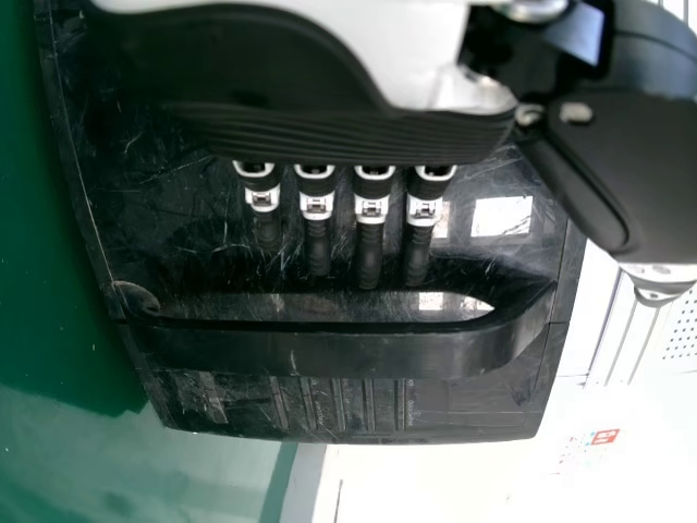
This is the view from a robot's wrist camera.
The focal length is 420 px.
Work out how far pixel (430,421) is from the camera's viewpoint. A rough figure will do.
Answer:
0.20 metres
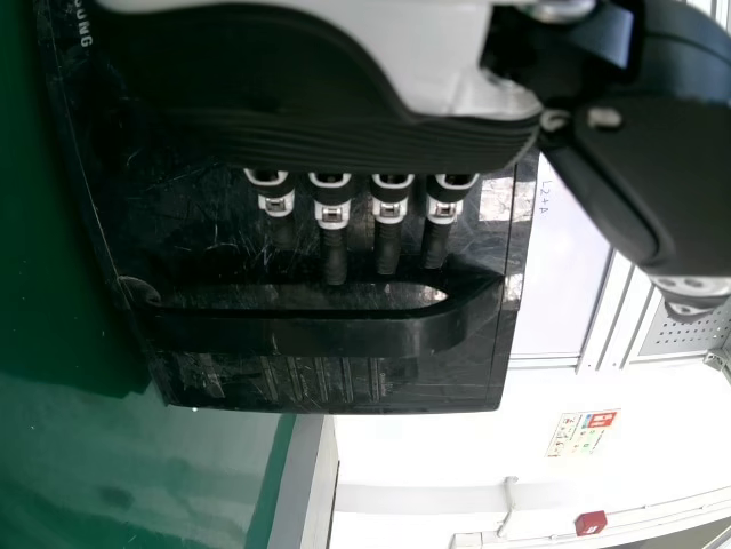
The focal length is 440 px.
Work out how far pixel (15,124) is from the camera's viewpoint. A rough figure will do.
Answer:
0.15 metres
